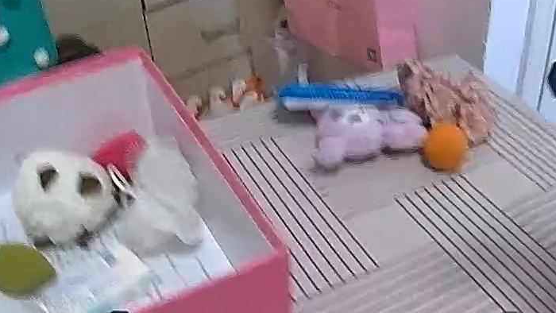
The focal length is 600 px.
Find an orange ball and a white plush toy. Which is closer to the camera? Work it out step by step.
Orange ball: at (446, 147), depth: about 52.3 cm
White plush toy: at (63, 194), depth: about 43.2 cm
Comparison: 43.2 < 52.3
Answer: white plush toy
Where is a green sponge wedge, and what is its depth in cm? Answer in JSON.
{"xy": [18, 268], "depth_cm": 41.3}
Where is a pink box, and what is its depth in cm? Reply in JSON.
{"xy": [71, 107], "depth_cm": 50.2}
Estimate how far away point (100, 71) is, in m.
0.499
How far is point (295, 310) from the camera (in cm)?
42.1
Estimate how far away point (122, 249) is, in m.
0.436
